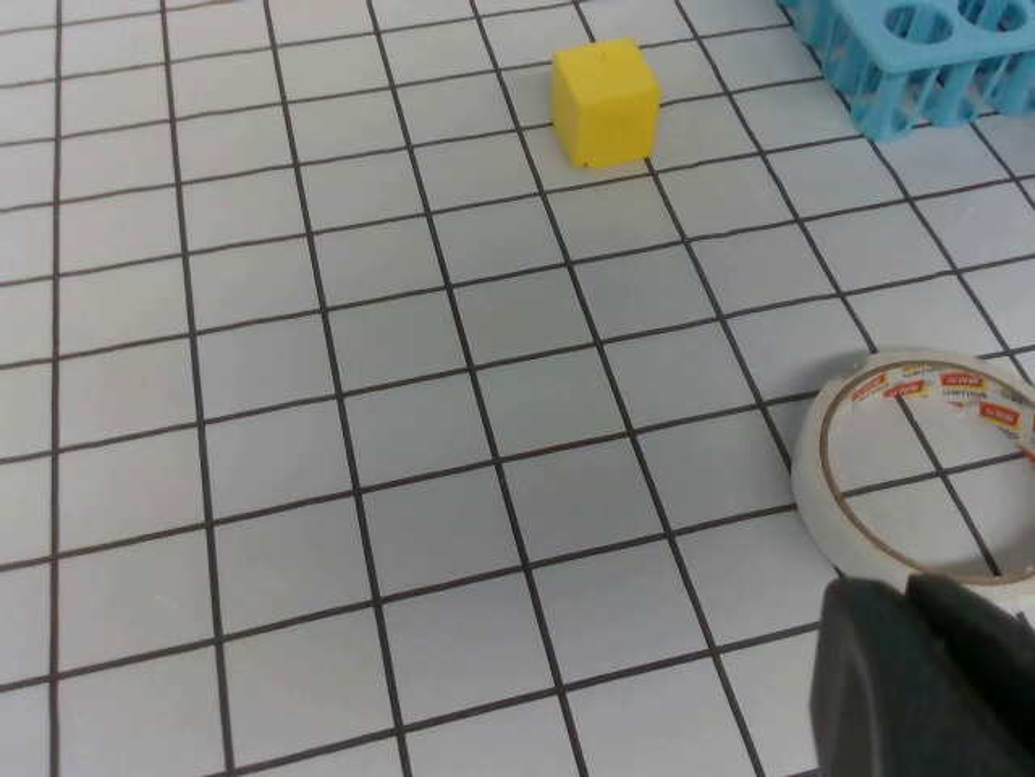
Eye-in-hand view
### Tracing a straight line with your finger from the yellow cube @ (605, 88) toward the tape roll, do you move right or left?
Right.

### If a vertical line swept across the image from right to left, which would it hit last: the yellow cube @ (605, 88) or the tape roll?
The yellow cube.

